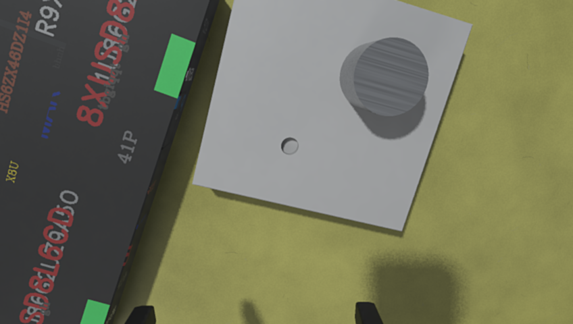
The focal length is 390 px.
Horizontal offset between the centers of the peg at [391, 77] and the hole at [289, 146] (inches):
2
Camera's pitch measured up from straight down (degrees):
14
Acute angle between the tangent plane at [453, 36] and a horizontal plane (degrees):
0
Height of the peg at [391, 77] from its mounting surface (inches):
1
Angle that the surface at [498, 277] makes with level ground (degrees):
0
